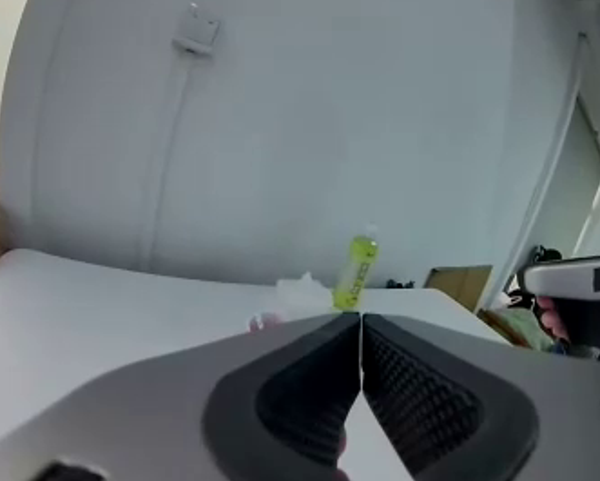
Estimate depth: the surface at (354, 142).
about 69.3 cm
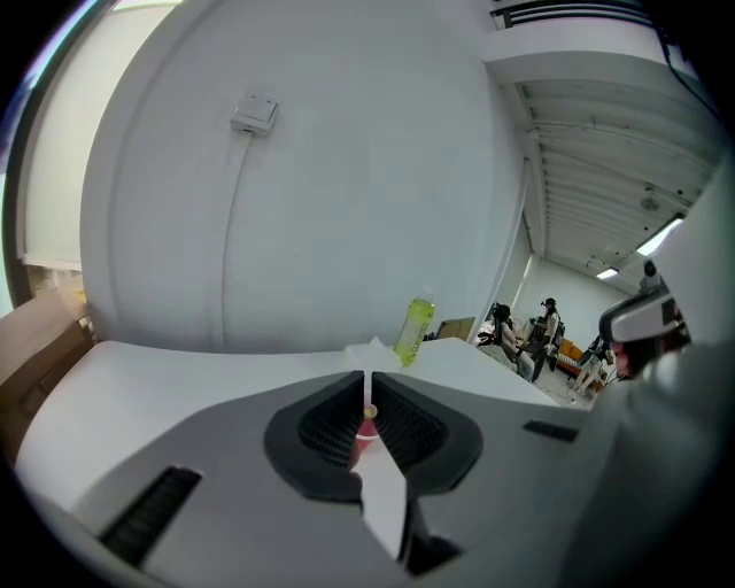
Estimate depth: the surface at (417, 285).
about 70.6 cm
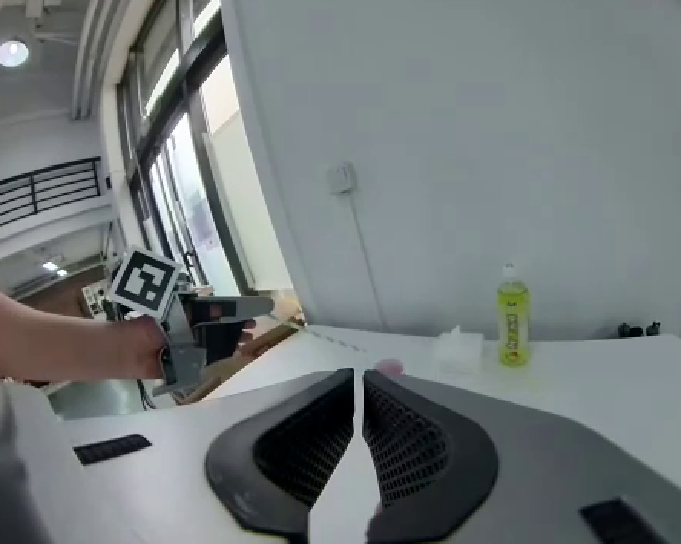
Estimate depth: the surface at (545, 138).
about 36.7 cm
